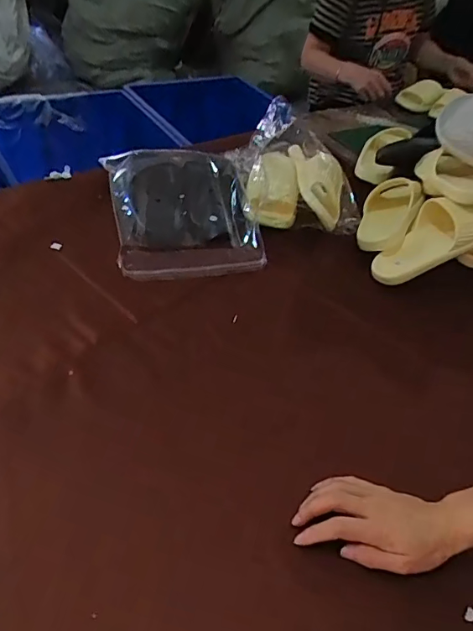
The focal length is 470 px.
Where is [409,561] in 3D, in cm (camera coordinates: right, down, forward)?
(16.6, 23.5, 45.2)

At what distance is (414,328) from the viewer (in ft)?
2.499

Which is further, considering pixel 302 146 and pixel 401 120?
pixel 401 120

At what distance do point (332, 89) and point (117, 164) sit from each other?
1.081 meters

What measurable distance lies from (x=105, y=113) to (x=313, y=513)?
1.461m

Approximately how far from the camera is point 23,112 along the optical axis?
1481 millimetres

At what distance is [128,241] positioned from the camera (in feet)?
2.551

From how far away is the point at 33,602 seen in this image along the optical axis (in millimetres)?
502

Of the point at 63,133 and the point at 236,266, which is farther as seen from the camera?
the point at 63,133

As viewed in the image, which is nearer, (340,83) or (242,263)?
(242,263)

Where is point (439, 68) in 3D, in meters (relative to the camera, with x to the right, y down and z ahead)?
(0.765, -0.930, 1.779)

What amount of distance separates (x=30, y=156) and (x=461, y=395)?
1361 mm

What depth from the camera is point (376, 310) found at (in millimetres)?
780

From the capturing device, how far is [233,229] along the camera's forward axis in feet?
2.823

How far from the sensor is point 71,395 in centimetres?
57.9

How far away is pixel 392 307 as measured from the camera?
78.7cm

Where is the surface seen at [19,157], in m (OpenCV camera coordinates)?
(-0.657, -0.479, 1.432)

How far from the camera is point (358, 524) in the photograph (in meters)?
0.465

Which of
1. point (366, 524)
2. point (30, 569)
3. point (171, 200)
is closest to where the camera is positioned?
point (366, 524)

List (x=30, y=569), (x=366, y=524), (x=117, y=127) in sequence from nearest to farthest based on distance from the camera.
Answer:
(x=366, y=524) → (x=30, y=569) → (x=117, y=127)

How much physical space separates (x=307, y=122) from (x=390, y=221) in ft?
1.636

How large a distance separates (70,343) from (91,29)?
2464 mm

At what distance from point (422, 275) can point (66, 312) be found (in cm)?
58.2
